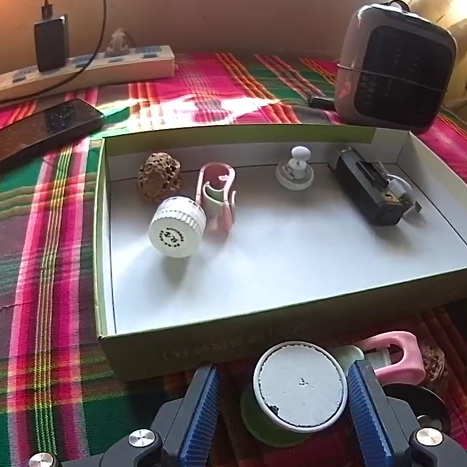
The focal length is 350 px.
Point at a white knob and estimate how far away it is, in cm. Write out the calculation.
Location: (296, 169)
Endpoints: (275, 172), (310, 166)
Size in pixels = sqrt((310 - 275)**2 + (172 - 166)**2) = 36 px
True size ~ 2.4 cm
Distance from the camera = focal length * true size / size in pixels = 350 * 2.4 / 36 = 23.3 cm
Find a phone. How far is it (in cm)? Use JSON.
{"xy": [15, 149], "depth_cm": 20.5}
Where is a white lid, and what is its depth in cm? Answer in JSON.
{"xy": [298, 386], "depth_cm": 11.6}
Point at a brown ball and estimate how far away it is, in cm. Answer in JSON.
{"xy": [159, 170], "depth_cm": 18.3}
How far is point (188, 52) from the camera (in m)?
0.459
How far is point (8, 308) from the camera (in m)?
0.140
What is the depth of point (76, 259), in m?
0.168
